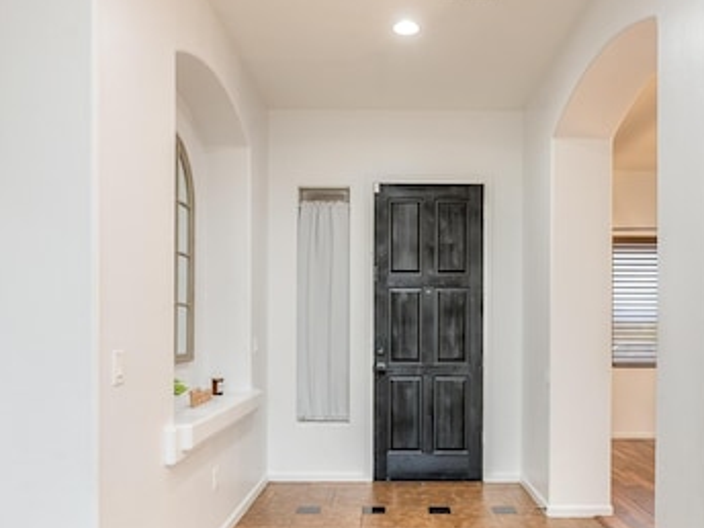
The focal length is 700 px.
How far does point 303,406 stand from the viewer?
222 inches

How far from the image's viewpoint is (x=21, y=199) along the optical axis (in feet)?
7.86

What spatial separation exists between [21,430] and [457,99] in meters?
4.04

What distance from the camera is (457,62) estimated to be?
15.4 feet

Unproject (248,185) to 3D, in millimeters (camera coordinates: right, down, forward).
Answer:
(-713, -540, 5077)

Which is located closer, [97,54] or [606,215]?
[97,54]

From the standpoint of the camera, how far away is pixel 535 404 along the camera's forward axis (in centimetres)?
497

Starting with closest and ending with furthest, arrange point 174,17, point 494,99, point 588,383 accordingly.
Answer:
point 174,17, point 588,383, point 494,99

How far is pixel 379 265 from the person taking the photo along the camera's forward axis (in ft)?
18.3

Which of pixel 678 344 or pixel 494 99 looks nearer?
pixel 678 344

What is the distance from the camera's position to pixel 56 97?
2.41m

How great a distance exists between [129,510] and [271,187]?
11.7 feet

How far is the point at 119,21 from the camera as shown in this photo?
267 cm

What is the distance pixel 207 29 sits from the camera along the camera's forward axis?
3931mm

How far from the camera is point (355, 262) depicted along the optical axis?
225 inches

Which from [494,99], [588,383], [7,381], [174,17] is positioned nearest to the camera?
[7,381]

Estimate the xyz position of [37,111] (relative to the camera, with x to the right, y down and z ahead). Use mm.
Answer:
(-1010, -485, 2415)

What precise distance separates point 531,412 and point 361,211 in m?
2.08

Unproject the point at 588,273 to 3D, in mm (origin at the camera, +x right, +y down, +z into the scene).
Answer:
(1564, 64, 4523)

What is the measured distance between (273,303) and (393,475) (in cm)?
169

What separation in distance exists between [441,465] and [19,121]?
405 cm

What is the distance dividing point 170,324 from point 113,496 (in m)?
0.91
